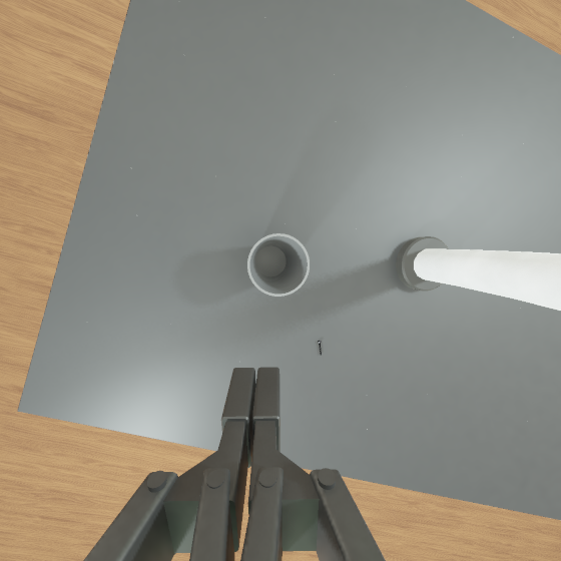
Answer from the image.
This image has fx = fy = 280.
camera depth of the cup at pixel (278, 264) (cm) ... 43.4
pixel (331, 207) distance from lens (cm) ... 43.9
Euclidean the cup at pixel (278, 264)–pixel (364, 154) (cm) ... 22.0
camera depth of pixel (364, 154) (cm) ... 43.6
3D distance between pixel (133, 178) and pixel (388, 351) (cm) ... 48.8
